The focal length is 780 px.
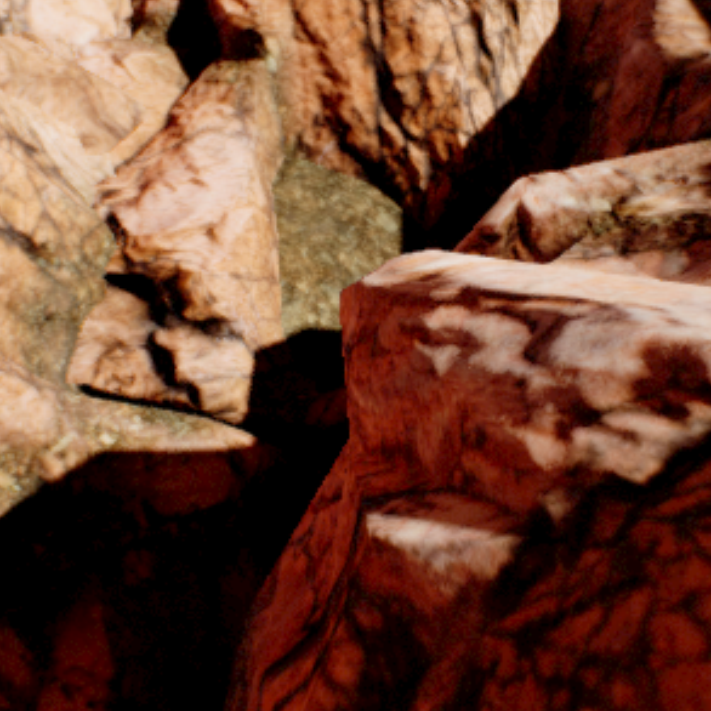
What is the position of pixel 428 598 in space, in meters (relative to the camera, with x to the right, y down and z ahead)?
(0.59, 1.84, 6.10)

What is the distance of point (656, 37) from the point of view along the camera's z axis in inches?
767

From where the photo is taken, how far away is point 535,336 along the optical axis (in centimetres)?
722

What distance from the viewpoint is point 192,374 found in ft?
56.1

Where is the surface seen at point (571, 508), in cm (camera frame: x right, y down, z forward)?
(164, 113, 576)

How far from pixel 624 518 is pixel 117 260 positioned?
49.4 ft

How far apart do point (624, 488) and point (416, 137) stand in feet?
62.7

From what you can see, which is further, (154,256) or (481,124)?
(481,124)

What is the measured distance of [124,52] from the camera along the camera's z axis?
23.8 m

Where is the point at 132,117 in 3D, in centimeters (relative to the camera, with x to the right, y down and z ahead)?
(-611, -672, 2213)

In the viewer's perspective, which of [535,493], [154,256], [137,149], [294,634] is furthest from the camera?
[137,149]

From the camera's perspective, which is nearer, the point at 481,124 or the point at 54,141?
the point at 54,141

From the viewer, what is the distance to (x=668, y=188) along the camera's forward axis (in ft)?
45.1

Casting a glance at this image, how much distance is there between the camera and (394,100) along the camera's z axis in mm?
23162

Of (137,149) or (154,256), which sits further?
(137,149)

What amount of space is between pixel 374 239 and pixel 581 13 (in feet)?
38.7

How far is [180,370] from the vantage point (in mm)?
17237

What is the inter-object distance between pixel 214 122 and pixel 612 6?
45.2 feet

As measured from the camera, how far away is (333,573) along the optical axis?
29.9ft

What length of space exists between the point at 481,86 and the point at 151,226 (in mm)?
11376

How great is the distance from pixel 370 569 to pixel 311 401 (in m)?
11.9

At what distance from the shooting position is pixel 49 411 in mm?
14840

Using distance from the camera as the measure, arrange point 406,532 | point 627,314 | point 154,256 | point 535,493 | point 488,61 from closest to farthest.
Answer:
point 535,493 < point 406,532 < point 627,314 < point 154,256 < point 488,61
